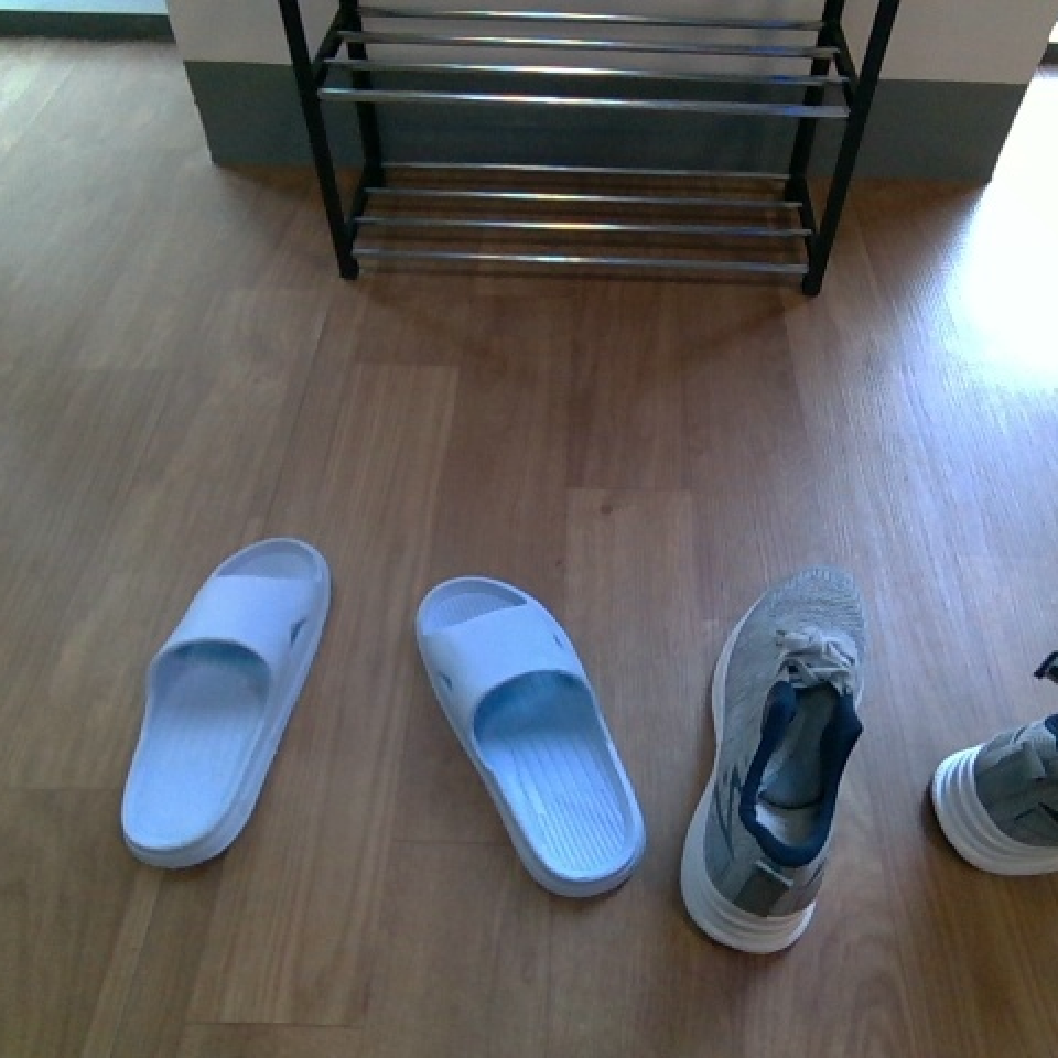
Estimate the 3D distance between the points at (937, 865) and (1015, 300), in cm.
65.1
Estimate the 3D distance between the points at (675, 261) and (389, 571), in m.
0.50
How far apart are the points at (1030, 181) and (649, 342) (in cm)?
60.5
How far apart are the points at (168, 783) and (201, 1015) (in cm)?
14.2
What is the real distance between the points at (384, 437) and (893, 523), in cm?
45.4
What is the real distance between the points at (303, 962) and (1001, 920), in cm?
43.8
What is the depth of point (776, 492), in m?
0.75
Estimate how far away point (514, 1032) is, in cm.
49.7
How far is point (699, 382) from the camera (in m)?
0.84
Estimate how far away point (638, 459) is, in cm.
76.4
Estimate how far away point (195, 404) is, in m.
0.81
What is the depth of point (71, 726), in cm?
61.5
